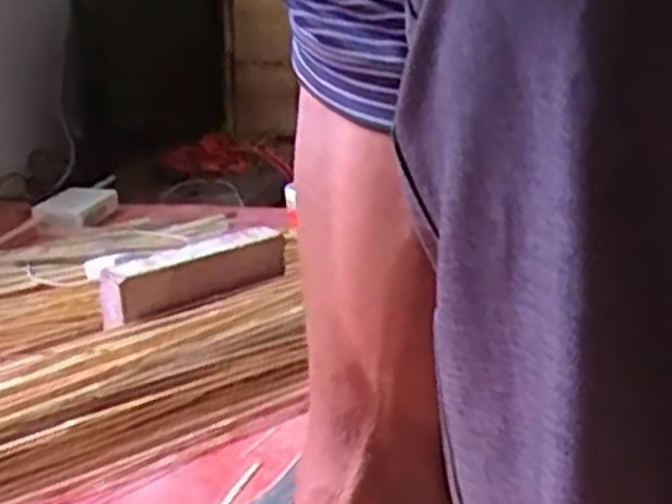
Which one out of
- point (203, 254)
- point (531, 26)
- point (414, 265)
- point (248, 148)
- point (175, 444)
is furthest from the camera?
point (248, 148)

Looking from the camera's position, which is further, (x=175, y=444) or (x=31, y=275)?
(x=31, y=275)

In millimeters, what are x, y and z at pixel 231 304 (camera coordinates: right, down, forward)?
(-116, 59, 974)

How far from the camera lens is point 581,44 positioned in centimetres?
16.1

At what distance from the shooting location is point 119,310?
36.62 inches

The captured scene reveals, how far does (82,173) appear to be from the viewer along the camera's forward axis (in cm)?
162.8

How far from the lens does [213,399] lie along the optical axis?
2.833ft

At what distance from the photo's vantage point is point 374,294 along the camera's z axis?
274 mm

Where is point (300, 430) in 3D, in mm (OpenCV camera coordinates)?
(-34, 170, 839)

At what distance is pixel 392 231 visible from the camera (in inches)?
10.51

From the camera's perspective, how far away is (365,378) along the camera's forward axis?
0.290 m

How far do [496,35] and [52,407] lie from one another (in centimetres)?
71.3

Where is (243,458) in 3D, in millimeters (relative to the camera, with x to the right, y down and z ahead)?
(-85, 188, 799)

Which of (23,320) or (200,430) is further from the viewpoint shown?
(23,320)

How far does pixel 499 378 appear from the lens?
0.211 metres

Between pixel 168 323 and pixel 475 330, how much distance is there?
0.760 metres

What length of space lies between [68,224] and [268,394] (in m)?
0.689

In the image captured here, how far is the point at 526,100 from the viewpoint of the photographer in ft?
0.566

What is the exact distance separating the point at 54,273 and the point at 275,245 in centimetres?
36.1

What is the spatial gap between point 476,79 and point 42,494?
0.674 m

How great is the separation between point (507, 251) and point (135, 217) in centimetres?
137.2

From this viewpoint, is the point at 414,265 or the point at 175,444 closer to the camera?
the point at 414,265

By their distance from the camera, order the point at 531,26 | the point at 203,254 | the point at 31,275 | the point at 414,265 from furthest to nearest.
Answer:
the point at 31,275 > the point at 203,254 > the point at 414,265 > the point at 531,26
